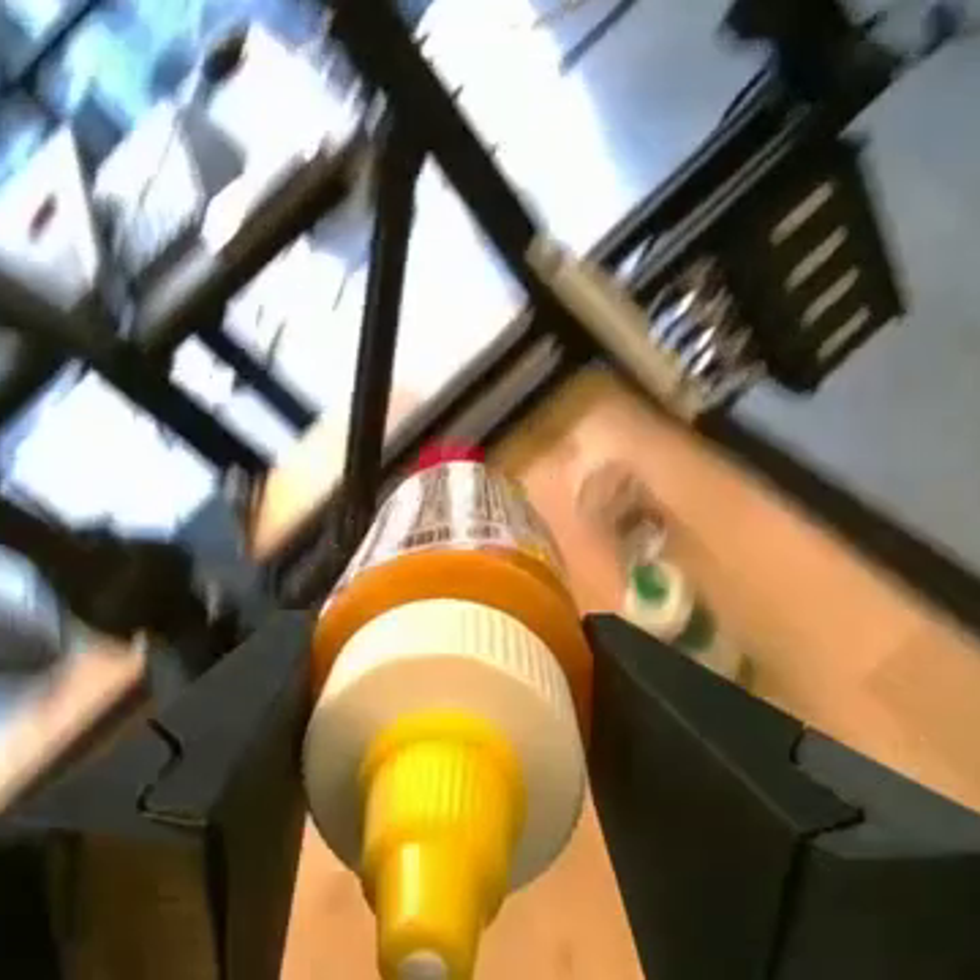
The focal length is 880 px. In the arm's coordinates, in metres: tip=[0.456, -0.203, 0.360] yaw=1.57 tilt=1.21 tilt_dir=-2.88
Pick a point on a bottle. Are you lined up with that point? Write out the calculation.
Bottle: pixel (442, 589)
Where the gripper would land, going straight down: (443, 652)
Gap right in the image ≈ 0.007 m
Gap up in the image ≈ -0.001 m
Image right, in the arm's axes = (cos(yaw), sin(yaw)) = (cos(1.57), sin(1.57)) = (0.001, 1.000)
Image up, in the arm's axes = (-sin(yaw), cos(yaw)) = (-1.000, 0.001)
Move = gap right * image right + gap up * image up = 0.007 * (0.001, 1.000) + (-0.001) * (-1.000, 0.001) = (0.001, 0.007) m
Target = tip + move = (0.456, -0.203) + (0.001, 0.007) = (0.457, -0.196) m
Length of the move = sqrt(0.001^2 + 0.007^2) = 0.007 m
Lined up (within 0.02 m)? 0.007 < 0.02, so yes
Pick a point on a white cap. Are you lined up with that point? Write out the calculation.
White cap: pixel (352, 711)
Where the gripper would land, going straight down: (443, 652)
Gap right in the image ≈ 0.001 m
Gap up in the image ≈ -0.019 m
Image right, in the arm's axes = (cos(yaw), sin(yaw)) = (cos(1.57), sin(1.57)) = (0.001, 1.000)
Image up, in the arm's axes = (-sin(yaw), cos(yaw)) = (-1.000, 0.001)
Move = gap right * image right + gap up * image up = 0.001 * (0.001, 1.000) + (-0.019) * (-1.000, 0.001) = (0.019, 0.001) m
Target = tip + move = (0.456, -0.203) + (0.019, 0.001) = (0.475, -0.202) m
Length of the move = sqrt(0.019^2 + 0.001^2) = 0.019 m
Lined up (within 0.02 m)? 0.019 < 0.02, so yes
